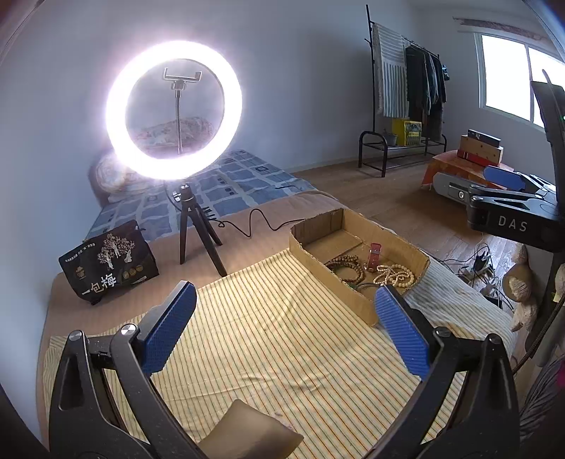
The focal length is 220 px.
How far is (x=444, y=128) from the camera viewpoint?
7.220 feet

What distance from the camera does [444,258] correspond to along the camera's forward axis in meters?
0.842

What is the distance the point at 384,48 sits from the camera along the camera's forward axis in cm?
131.9

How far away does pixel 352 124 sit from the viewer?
201.8cm

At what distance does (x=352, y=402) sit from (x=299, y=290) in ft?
0.741

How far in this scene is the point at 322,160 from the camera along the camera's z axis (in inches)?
81.35

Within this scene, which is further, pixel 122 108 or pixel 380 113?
pixel 380 113

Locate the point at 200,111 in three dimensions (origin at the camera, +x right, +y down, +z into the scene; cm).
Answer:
(-14.9, -20.2, 33.6)

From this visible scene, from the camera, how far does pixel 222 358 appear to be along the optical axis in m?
0.277

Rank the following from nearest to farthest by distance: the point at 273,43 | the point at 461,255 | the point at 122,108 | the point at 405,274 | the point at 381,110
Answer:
the point at 122,108, the point at 405,274, the point at 461,255, the point at 273,43, the point at 381,110

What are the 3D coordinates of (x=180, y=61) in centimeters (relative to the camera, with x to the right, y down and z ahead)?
(-17.3, -27.1, 26.0)

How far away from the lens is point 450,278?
362mm

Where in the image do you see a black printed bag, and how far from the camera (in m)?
[108, 261], 0.356 m

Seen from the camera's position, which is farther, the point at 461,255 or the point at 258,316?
the point at 461,255

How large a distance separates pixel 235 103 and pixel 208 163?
12.6 cm

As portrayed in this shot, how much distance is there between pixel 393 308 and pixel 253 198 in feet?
2.408

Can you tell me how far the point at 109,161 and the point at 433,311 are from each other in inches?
53.43

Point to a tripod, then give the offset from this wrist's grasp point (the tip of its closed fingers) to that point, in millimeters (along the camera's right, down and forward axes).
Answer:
[198,226], offset (-172, -28, 289)

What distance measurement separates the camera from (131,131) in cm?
27.0
